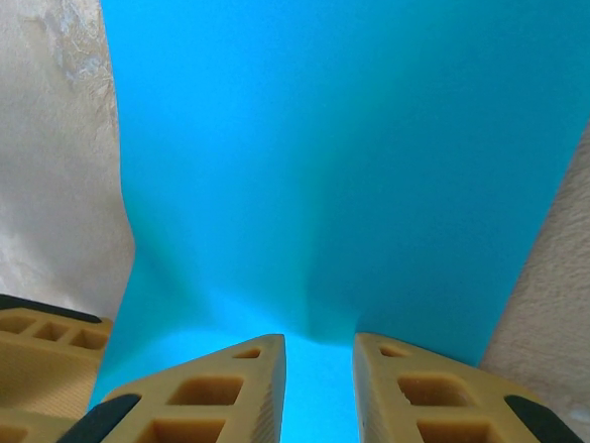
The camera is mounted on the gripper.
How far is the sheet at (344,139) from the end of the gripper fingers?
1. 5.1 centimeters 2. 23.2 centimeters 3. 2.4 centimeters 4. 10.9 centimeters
1
